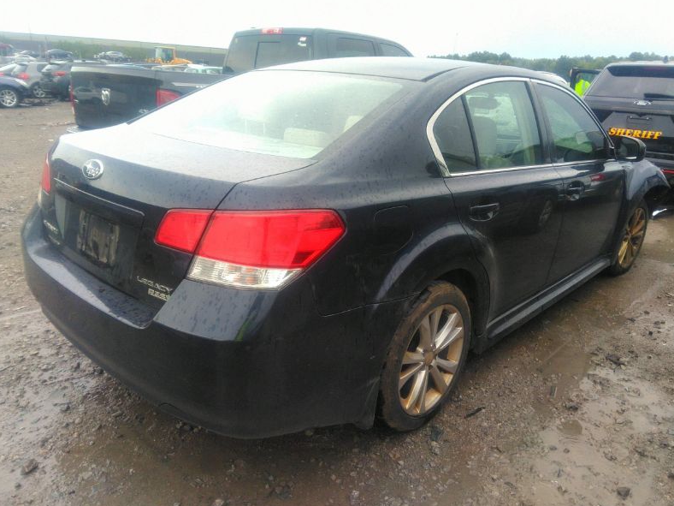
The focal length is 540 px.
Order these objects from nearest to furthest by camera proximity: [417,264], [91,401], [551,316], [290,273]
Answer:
[290,273] → [417,264] → [91,401] → [551,316]

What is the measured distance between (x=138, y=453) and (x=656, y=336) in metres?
3.23

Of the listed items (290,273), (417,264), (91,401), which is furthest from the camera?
(91,401)

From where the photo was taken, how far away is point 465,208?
2.36m

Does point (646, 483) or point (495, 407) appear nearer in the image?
point (646, 483)

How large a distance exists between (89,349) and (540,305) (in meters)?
2.45

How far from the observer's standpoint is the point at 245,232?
174 centimetres

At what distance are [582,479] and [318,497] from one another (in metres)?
1.12

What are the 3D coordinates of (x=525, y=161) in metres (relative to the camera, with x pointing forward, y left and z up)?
(2.89, -1.01, 0.49)

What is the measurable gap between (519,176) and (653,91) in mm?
4926

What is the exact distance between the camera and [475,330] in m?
2.75

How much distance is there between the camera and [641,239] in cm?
475

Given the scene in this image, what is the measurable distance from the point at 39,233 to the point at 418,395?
1.88m

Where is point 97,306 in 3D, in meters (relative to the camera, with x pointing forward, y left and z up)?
(2.02, 0.89, -0.20)

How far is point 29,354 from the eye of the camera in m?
2.98

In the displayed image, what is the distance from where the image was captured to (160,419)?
2510mm

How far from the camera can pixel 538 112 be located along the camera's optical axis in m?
3.08

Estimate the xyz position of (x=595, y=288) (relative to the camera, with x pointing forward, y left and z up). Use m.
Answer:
(4.35, -2.10, -0.29)

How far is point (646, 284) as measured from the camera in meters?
4.47

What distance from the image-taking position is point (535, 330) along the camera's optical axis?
3.59 meters

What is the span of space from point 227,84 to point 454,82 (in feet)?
4.14

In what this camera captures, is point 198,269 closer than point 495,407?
Yes
